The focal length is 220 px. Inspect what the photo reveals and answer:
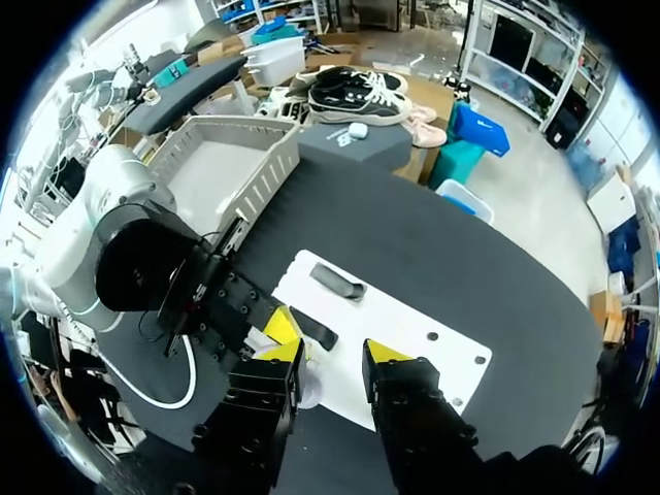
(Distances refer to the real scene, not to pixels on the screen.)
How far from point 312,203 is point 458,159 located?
0.918 metres

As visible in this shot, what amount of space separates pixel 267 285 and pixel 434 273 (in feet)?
0.737

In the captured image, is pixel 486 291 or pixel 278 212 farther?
pixel 278 212

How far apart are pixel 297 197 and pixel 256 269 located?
12.8 cm

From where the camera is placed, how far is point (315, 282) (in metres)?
0.271

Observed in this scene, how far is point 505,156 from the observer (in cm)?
123.1

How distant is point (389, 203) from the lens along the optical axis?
0.307 meters

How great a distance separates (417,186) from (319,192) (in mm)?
155

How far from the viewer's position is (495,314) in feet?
0.776

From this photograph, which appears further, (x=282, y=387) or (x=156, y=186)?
(x=156, y=186)

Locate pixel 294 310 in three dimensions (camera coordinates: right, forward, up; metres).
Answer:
(-0.045, 0.237, -0.058)

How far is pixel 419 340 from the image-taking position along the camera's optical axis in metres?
0.234

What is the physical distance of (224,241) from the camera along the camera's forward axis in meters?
0.144

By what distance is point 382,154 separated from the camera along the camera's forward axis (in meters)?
0.519

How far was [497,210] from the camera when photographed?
1.086 m

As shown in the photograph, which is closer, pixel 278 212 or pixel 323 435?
pixel 323 435

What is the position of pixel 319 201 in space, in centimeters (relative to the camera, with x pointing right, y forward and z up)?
(-2.3, 32.0, 8.7)

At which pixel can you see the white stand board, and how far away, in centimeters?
(397, 322), 24.5 centimeters
